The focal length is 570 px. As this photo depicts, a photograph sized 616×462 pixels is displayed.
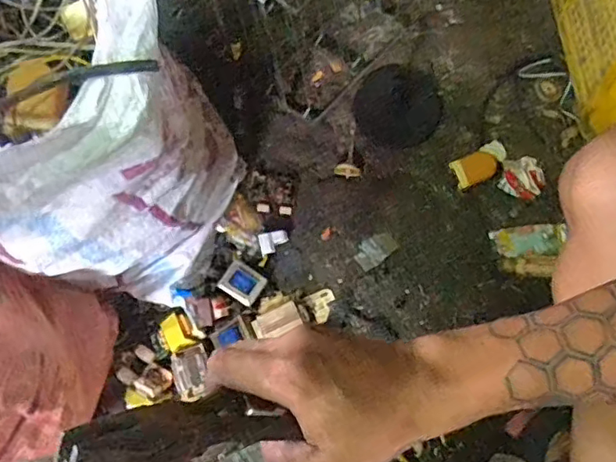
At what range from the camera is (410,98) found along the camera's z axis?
0.78 metres

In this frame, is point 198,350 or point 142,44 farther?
point 198,350

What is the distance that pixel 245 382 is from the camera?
27.9 centimetres

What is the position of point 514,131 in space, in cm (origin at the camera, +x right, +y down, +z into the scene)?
(27.8, -13.3, 75.6)

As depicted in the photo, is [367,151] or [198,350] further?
[367,151]

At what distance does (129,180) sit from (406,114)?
0.46m

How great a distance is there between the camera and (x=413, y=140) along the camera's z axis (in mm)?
773

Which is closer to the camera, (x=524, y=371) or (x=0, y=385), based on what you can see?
(x=524, y=371)

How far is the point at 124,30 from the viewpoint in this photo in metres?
0.38

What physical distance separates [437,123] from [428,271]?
0.680 ft

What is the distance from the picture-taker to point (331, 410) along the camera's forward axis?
266 mm

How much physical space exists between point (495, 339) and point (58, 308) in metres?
0.52

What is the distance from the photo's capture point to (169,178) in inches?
19.61

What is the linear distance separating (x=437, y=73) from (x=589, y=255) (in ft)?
1.70

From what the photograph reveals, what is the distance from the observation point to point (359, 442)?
267 mm

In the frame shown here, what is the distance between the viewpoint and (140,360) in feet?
2.34

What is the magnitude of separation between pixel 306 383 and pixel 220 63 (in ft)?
2.05

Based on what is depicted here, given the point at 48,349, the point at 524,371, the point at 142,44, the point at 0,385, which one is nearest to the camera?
the point at 524,371

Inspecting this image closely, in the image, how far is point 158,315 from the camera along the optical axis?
2.436 feet

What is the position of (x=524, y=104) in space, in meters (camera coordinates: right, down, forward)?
(0.296, -0.173, 0.767)

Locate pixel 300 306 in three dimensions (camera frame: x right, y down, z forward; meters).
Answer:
(-0.009, 0.093, 0.712)

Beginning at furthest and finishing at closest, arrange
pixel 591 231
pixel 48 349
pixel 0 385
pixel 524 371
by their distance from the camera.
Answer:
pixel 48 349 > pixel 0 385 > pixel 591 231 > pixel 524 371

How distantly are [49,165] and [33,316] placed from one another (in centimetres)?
30.2
